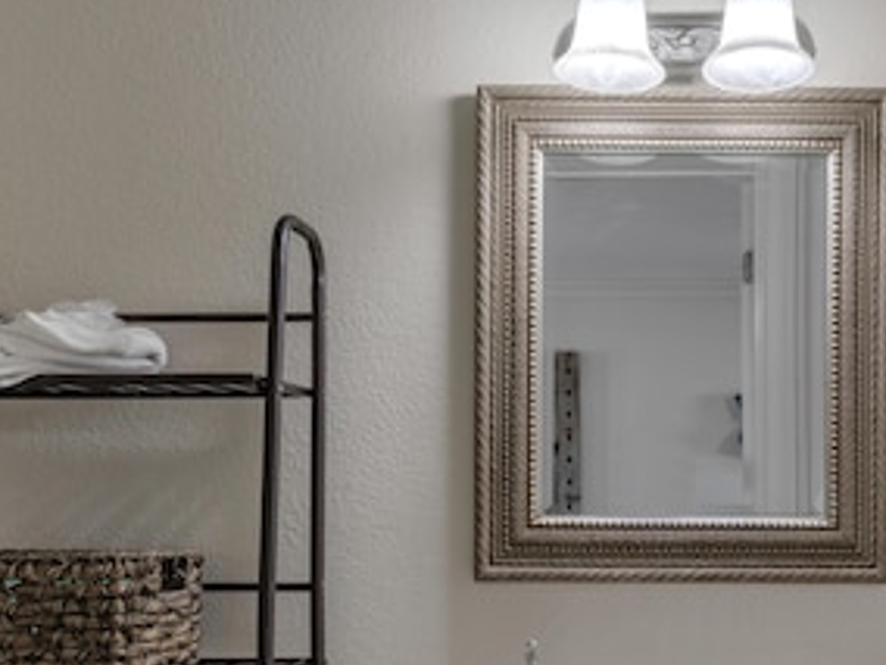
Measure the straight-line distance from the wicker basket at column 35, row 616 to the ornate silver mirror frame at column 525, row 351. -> About 2.0 feet apart.
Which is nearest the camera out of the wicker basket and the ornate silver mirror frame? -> The wicker basket, I think.
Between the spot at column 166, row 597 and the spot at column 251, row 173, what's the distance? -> Best guess: 1.7 feet.
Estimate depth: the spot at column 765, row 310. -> Somewhere near 5.5 feet.
